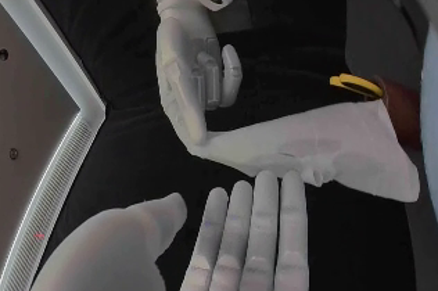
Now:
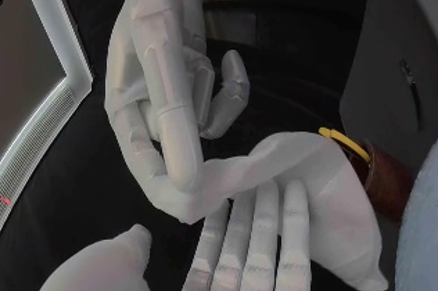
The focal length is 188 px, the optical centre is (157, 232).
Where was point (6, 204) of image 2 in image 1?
[41, 239]
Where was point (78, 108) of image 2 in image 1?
[96, 137]
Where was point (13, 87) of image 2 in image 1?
[32, 131]
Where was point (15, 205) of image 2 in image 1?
[50, 239]
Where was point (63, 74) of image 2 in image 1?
[76, 108]
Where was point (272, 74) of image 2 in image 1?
[274, 51]
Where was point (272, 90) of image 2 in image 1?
[277, 67]
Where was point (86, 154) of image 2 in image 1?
[111, 177]
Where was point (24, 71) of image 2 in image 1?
[40, 114]
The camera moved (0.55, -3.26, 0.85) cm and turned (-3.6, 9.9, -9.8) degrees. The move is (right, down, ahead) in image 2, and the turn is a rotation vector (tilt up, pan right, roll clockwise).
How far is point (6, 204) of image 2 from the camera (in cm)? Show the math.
Same point in image 1: (41, 239)
Lens distortion: too large to triangulate
Depth by eye: about 107.4 cm
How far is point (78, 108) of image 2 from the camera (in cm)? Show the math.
Same point in image 1: (96, 137)
Lens distortion: too large to triangulate
Depth by eye: about 132.0 cm
